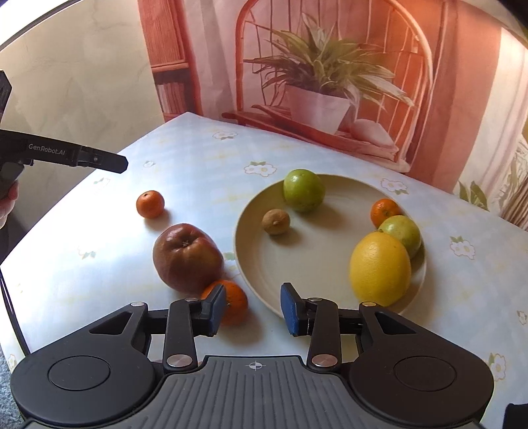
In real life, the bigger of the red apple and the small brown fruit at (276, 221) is the red apple.
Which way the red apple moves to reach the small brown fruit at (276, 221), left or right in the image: right.
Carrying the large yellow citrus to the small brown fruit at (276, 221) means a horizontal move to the left in the frame.
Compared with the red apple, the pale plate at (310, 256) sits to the right in the photo.
